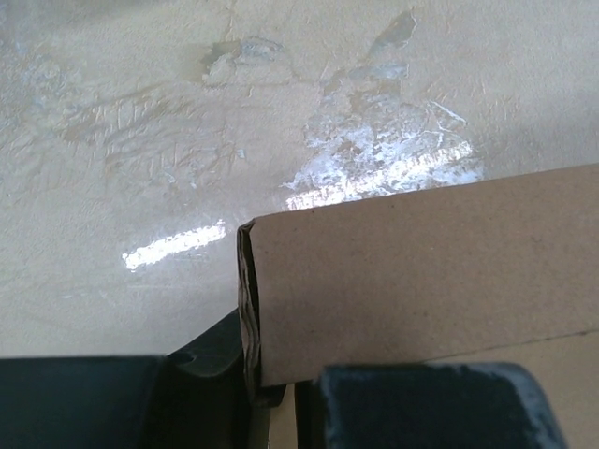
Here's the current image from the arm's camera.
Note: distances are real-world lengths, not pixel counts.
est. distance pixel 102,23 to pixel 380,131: 16.3 centimetres
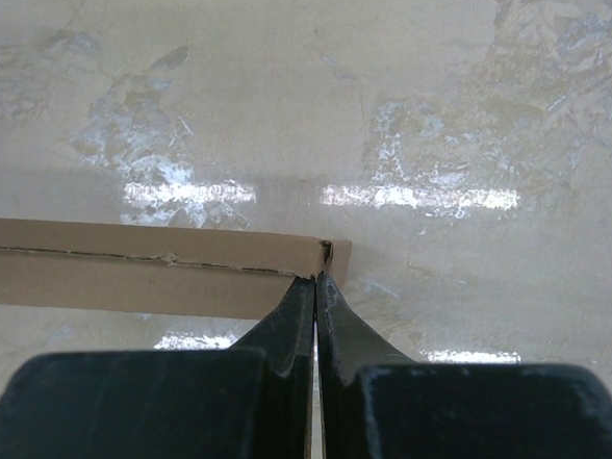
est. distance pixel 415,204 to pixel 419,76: 9.0 centimetres
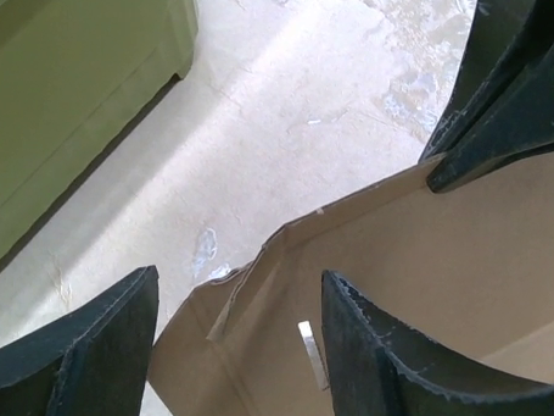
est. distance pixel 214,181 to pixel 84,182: 9.0 centimetres
